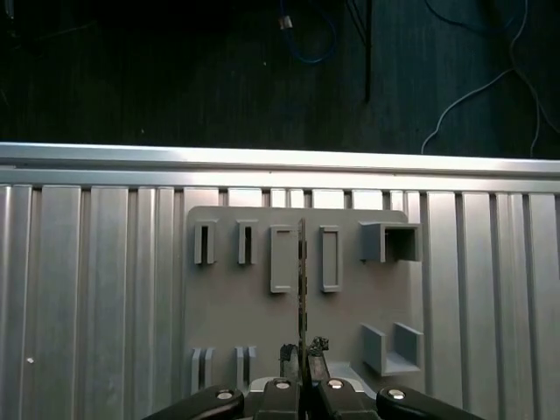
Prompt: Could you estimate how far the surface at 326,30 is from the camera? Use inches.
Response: Roughly 48.2 in from the viewpoint.

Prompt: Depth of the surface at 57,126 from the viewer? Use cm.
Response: It's roughly 106.7 cm from the lens.

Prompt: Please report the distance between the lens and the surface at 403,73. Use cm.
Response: The camera is 125.7 cm from the surface at 403,73.

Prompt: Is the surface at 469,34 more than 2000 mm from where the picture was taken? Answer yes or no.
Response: no

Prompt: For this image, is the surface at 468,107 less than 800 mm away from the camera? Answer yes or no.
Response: no

